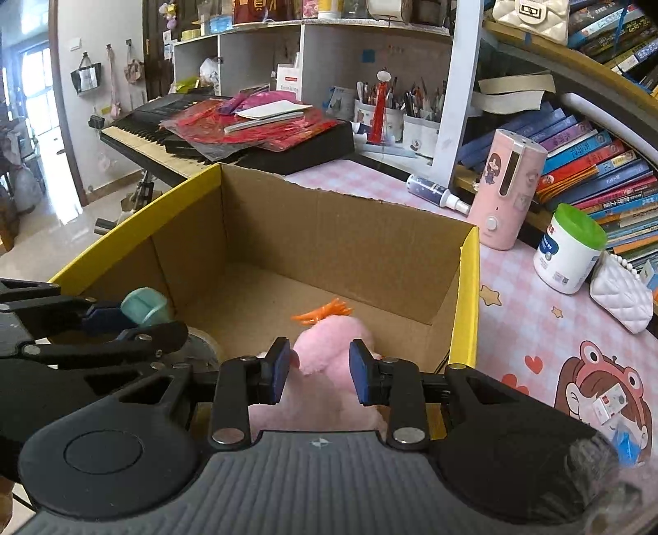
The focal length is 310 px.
Going straight from the surface at column 558, row 237 to the surface at column 469, row 300 covers 11.7 inches.
The distance between the camera and the surface at column 394, row 222 comes out to 9.5 inches.
The offset in depth of the surface at column 469, row 300 relative to the surface at column 499, row 392 is 3.7 inches.
The surface at column 231, row 179 and the surface at column 248, row 43 differ in depth, and the closer of them is the surface at column 231, row 179.
